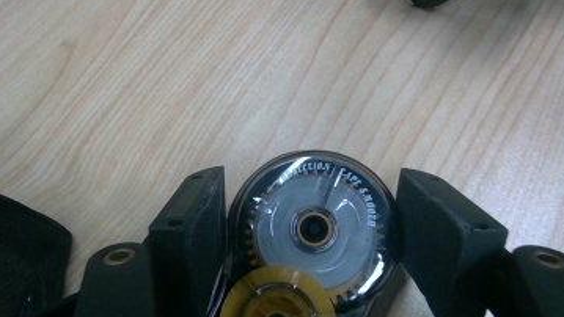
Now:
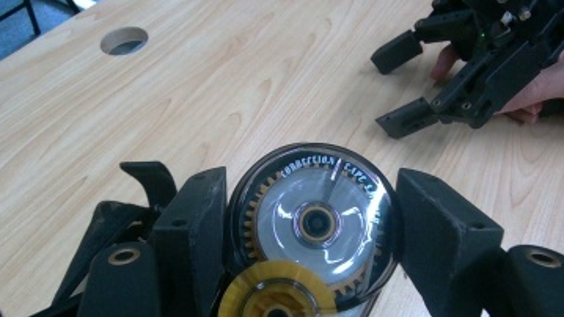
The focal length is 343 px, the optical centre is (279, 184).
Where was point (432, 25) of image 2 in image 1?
moved
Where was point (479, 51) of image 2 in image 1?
moved
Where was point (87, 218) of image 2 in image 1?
out of view
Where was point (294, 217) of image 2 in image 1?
moved
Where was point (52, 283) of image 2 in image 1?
out of view
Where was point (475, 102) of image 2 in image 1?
moved
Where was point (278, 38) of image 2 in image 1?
out of view
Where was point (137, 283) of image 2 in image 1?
on the gripper
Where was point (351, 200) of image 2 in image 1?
moved
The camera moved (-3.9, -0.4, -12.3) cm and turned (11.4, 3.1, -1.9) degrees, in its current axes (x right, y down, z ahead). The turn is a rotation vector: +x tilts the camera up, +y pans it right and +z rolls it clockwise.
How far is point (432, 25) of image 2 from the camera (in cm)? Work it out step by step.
In image 1: it moved, so can't triangulate
Estimated depth ≈ 27.2 cm
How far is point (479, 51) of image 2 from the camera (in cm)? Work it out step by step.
In image 1: it moved, so can't triangulate
Estimated depth ≈ 22.6 cm
